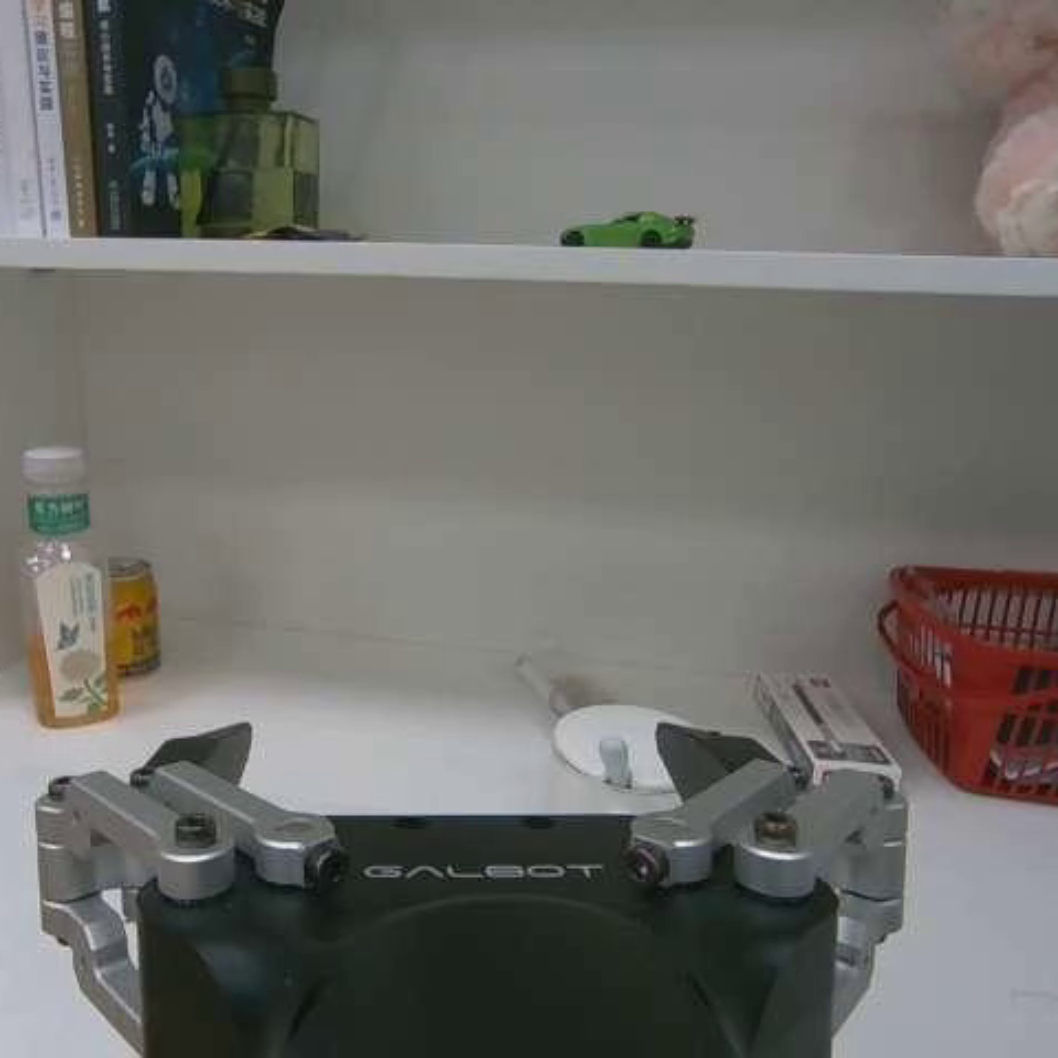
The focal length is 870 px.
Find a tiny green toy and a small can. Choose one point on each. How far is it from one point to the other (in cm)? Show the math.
Tiny green toy: pixel (635, 230), depth: about 52.1 cm
Small can: pixel (131, 574), depth: about 70.9 cm
Gap across the image: about 42.4 cm
Depth gap = 70.9 - 52.1 = 18.8 cm
Straight-line distance = sqrt(gap across the image^2 + depth gap^2) = sqrt(42.4^2 + 18.8^2) = 46.4 cm
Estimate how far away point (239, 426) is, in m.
0.79
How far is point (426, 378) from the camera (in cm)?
74.3
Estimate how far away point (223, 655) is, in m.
0.78
